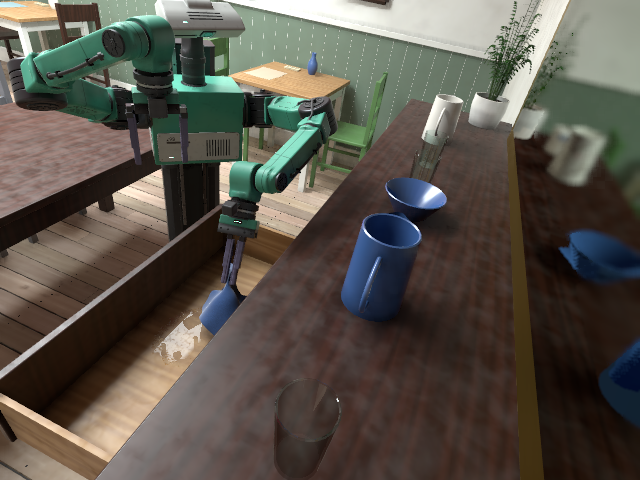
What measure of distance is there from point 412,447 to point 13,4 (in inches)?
195.57

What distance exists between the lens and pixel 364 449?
1.660 feet

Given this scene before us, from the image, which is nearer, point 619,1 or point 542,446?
point 542,446

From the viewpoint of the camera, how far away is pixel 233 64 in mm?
3528

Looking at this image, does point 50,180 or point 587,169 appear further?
point 50,180

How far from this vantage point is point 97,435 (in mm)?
647

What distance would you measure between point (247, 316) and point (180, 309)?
0.998 ft

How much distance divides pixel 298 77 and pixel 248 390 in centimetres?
286.8

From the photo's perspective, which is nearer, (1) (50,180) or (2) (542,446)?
(2) (542,446)

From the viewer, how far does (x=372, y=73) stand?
3.128m

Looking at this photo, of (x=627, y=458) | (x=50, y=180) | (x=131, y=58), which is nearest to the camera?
(x=627, y=458)

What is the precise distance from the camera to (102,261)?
83.83 inches

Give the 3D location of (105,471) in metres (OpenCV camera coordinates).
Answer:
(-0.244, 0.264, 0.443)

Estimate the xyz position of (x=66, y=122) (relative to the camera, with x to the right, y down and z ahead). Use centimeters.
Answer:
(-113.4, -52.5, 173.9)

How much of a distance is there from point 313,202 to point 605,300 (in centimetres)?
263.7

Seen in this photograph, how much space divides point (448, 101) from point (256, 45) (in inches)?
98.90

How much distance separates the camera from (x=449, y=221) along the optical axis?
1020 millimetres

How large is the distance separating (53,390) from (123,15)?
409.3 centimetres

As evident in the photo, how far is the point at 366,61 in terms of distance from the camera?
3.098 meters

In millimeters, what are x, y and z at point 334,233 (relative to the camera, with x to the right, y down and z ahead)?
(33, -15, 897)

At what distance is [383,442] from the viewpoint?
1.697ft

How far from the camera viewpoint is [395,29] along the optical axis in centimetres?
291.1

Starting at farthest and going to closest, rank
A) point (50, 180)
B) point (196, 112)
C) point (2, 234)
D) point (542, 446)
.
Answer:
point (50, 180)
point (2, 234)
point (196, 112)
point (542, 446)
